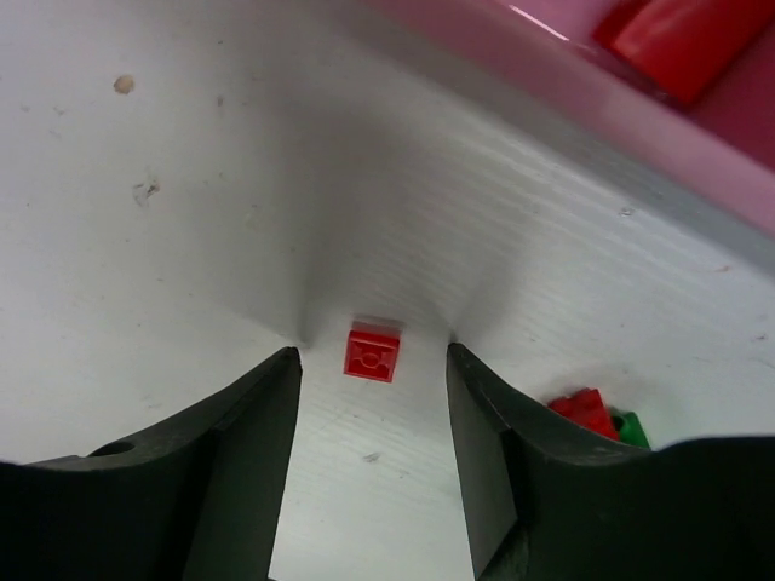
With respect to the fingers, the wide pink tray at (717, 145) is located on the right.
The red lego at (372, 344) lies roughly 0.004 meters from the fingertips.
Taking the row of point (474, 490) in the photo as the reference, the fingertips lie above it.
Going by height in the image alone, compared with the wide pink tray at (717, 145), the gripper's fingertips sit lower.
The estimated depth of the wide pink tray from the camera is 0.108 meters.
